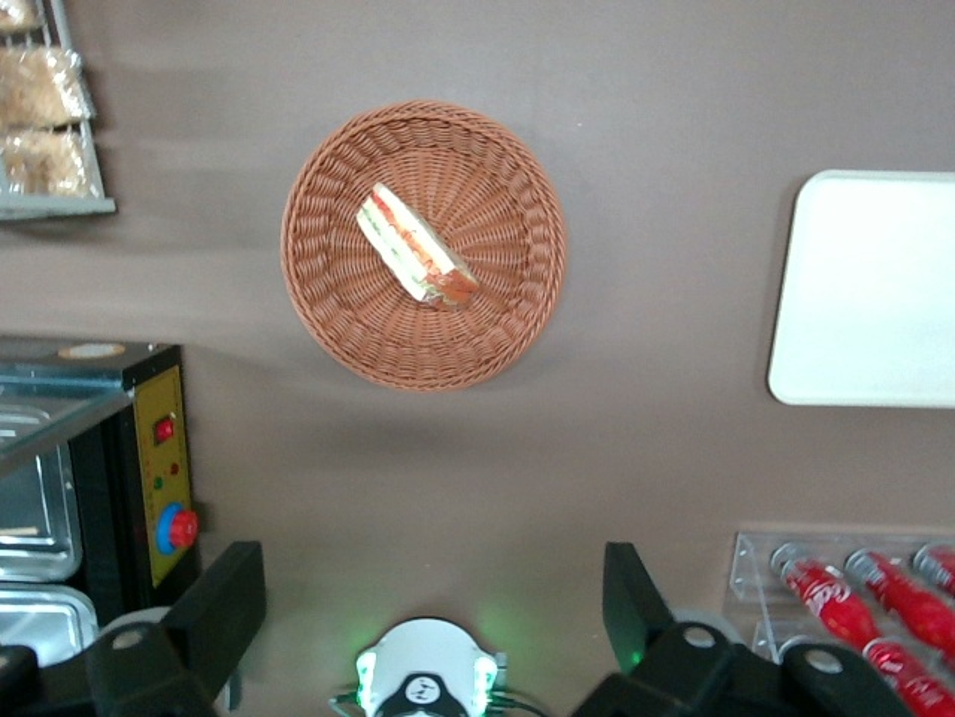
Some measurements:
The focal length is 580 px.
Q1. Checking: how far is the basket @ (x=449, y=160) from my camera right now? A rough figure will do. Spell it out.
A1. sixty-one centimetres

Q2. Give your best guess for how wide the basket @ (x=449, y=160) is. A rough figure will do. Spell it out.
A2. twenty-nine centimetres

